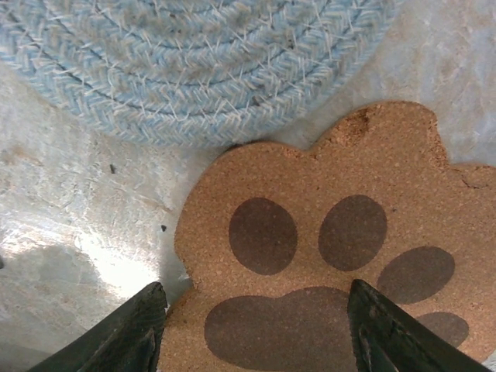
In the frame, is the blue-grey braided coaster at 208,62 right or left of the jaws?
left
When the paw-print cork coaster at 325,256 is moved to the blue-grey braided coaster at 208,62, is the motion up or down in the image?
up
Is the end effector offset to the right relative to the paw-print cork coaster at 325,256?
no
